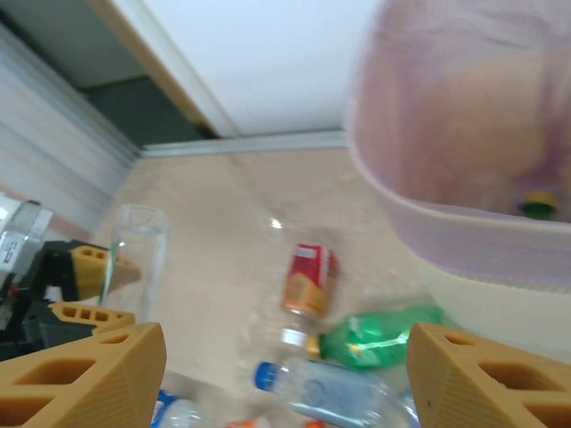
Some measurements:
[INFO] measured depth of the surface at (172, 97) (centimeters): 80.7
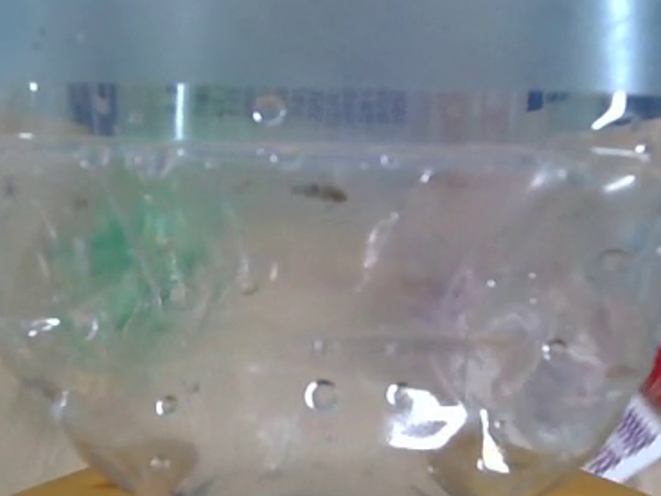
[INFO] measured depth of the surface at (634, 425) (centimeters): 25.9
